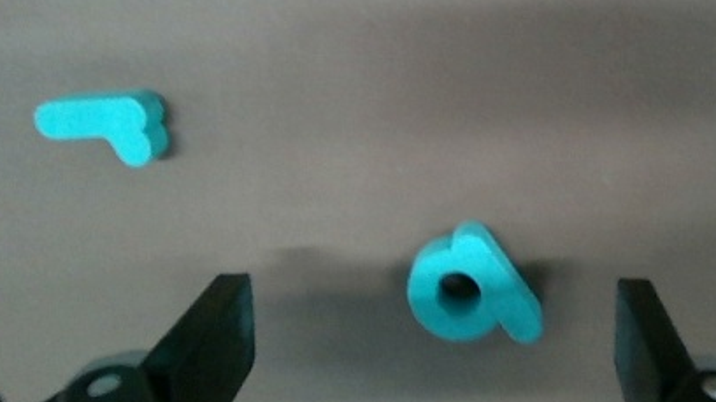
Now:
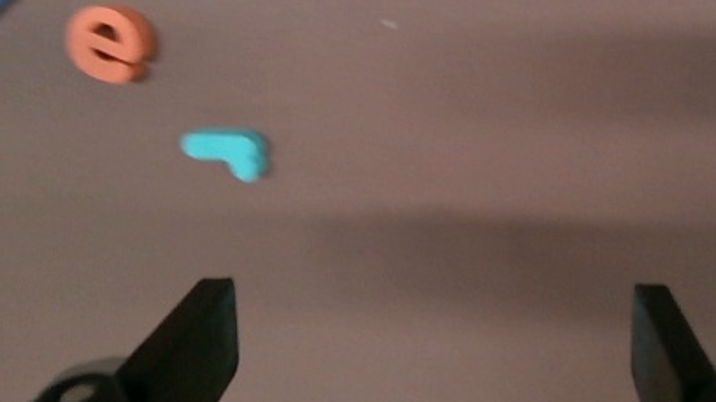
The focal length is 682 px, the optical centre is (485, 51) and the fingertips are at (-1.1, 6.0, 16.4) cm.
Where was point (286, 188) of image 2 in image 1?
[202, 174]
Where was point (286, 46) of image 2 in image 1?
out of view
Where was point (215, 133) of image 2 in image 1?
[85, 99]
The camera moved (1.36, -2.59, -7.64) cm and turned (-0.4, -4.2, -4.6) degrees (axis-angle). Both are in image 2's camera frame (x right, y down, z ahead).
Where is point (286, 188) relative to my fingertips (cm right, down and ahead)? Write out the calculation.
In image 1: (202, 174)
Lens distortion: small
Without the rotation = (202, 174) rotated by (0.4, 4.2, 4.6) degrees = (251, 145)
Disparity in y = 145 - 188 = -43 px
Pixels from centre = 145 - 51 = 94 px
Depth = (focal length · move down - pixels from centre · move ahead) / disparity = (682 · (-2.59) - 94 · (-7.64)) / (-43) = (-1766.38 - (-718.16)) / (-43) = -1048.22 / (-43) = 24.4 cm
Right of the camera = (x - centre x) · depth / focal length = (286 - 485) · 24.4 / 682 = -7.1 cm
Down from the camera = (y - centre y) · depth / focal length = (188 - 51) · 24.4 / 682 = 4.9 cm
From the fingertips = (right, down, depth) - fingertips = (-7.1, 4.9, 24.4) - (-1.1, 6.0, 16.4) = (-6.0, -1.1, 8.0) cm
Between the fingers? no
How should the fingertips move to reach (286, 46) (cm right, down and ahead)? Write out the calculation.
In image 1: out of view, so can't triangulate
Depth by eye ≈ 23.3 cm
Right of the camera = (x - centre x) · depth / focal length = (286 - 485) · 23.3 / 682 = -6.8 cm
Down from the camera = (y - centre y) · depth / focal length = (46 - 51) · 23.3 / 682 = -0.2 cm
From the fingertips = (right, down, depth) - fingertips = (-6.8, -0.2, 23.3) - (-1.1, 6.0, 16.4) = (-5.7, -6.2, 6.9) cm
Between the fingers? no
